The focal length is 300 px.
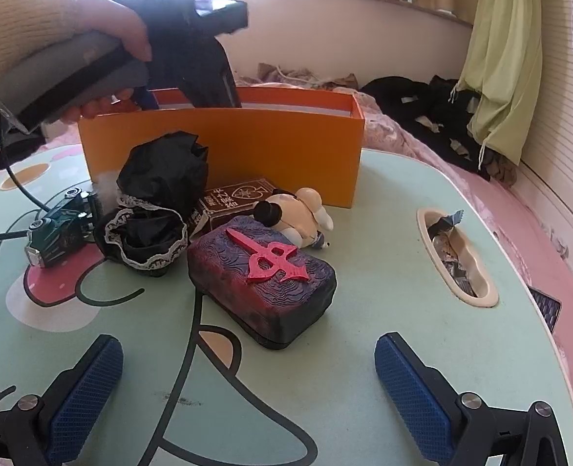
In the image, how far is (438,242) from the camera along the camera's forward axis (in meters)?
0.20

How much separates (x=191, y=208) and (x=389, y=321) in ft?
0.40

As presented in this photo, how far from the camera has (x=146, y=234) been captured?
138 millimetres

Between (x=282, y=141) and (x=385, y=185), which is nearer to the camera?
(x=282, y=141)

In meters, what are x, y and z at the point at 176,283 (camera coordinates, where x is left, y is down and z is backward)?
(0.056, 0.026, -0.146)

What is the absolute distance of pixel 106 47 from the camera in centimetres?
12.8

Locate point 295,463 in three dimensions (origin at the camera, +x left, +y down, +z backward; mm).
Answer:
(-6, 75, -78)

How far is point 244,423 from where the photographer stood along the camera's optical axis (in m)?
0.09

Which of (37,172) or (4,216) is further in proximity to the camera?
(37,172)

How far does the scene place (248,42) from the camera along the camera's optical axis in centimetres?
122.0

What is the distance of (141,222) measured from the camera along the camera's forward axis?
0.14m

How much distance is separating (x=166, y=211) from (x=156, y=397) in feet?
0.31

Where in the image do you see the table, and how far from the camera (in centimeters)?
(370, 309), 13.9 centimeters

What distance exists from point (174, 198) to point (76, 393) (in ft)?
0.37

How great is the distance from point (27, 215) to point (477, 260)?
1.190 feet

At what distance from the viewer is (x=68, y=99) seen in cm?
12.2

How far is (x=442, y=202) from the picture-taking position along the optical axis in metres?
0.24
